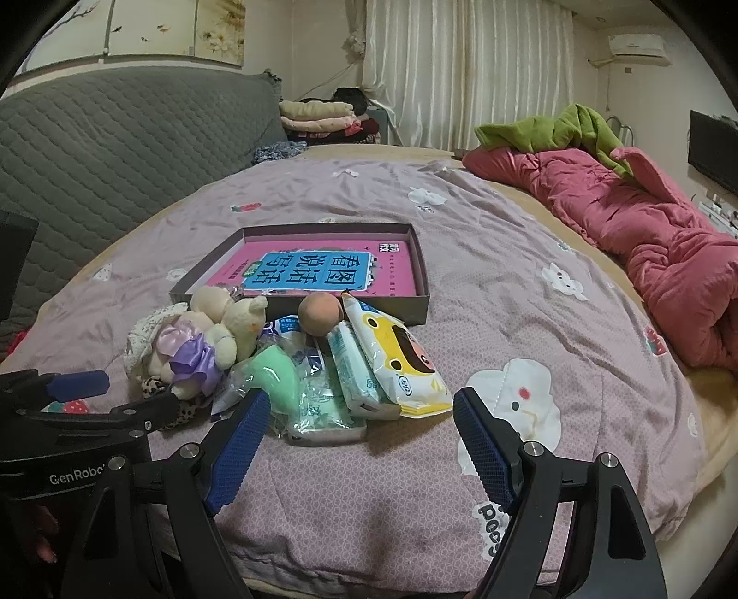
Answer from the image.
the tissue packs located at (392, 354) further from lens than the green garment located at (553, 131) No
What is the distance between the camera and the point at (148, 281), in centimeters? Around 35.5 cm
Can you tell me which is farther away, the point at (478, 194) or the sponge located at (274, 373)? The point at (478, 194)
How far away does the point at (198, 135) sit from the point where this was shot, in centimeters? Around 80.3 cm
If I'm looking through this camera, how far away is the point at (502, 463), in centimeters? Around 6.8 cm
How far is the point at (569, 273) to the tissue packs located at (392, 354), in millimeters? Around 389 mm
